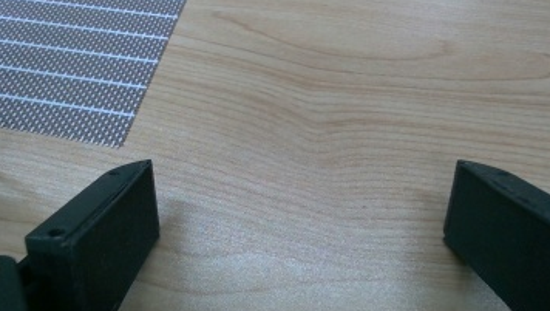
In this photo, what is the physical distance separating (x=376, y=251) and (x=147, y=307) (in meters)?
0.07

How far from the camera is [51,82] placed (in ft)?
0.41

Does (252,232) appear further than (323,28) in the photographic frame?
No

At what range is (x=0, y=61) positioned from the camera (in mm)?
130

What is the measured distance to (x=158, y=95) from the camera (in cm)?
12.3

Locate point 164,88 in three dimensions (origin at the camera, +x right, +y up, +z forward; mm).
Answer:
(-41, 25, 124)

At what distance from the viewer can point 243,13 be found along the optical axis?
0.14m

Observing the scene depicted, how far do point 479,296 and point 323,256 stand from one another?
0.144 feet

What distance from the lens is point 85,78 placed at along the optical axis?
0.415 feet

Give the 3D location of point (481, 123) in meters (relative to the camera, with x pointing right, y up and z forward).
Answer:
(0.073, 0.012, 0.119)

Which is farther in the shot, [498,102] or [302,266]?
[498,102]

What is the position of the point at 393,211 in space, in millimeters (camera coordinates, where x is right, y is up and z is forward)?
(36, -17, 104)

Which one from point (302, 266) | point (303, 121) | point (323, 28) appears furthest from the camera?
point (323, 28)

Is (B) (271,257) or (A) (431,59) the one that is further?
(A) (431,59)

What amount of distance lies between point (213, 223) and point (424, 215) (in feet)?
0.21

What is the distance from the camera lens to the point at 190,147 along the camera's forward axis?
0.372 ft

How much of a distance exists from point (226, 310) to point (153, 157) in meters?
0.05

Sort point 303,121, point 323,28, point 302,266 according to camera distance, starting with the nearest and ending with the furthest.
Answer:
point 302,266
point 303,121
point 323,28

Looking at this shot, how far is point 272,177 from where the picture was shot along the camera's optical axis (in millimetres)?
109

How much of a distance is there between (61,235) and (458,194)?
8.5 centimetres

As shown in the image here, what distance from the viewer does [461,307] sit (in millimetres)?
91

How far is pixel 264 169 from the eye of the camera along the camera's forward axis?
0.11 meters

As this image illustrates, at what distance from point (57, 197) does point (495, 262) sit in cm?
12.0
